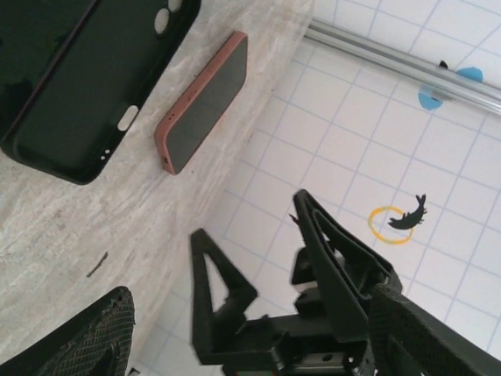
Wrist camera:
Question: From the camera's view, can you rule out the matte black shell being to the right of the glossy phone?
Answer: yes

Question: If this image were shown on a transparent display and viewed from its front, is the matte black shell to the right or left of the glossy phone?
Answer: left

